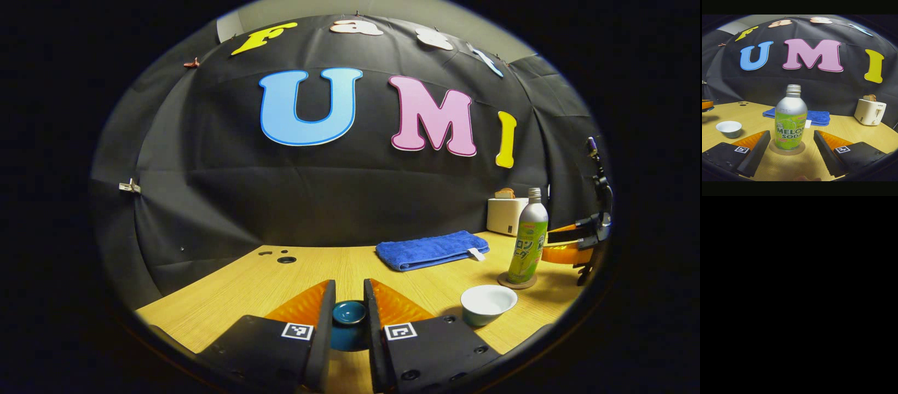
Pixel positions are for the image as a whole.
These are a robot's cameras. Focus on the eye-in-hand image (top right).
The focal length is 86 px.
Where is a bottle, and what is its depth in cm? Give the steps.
Position in the image: (791, 119)
Opposite edges: (774, 115), (806, 119)
Apparent size = √((806 - 774)² + (119 - 115)²) = 32 px
Actual size ≈ 5.8 cm
Distance from the camera = focal length × actual size / apparent size = 86 × 5.8 / 32 = 15.6 cm
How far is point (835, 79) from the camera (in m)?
0.43
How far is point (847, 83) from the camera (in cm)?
41.2
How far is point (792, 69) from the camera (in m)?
0.48
